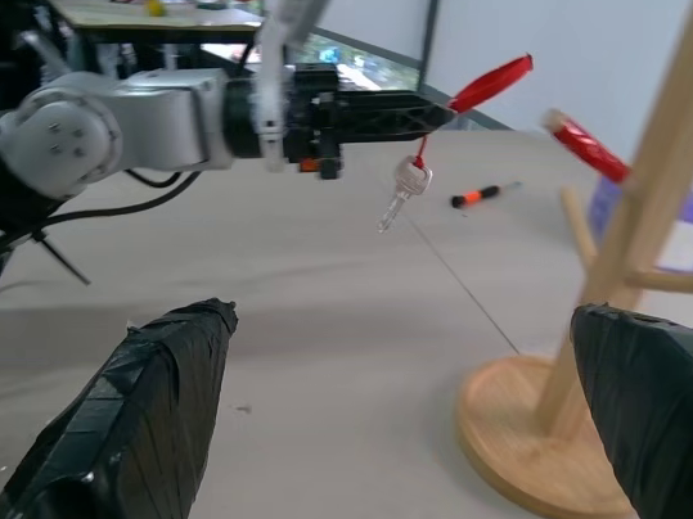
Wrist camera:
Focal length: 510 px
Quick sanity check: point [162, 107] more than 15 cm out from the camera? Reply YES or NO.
YES
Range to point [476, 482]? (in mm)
about 293 mm
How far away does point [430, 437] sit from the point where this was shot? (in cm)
about 32.1 cm
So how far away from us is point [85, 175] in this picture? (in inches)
about 11.8 in
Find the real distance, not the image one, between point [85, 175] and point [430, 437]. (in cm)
about 26.5 cm
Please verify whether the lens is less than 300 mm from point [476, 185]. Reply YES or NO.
NO
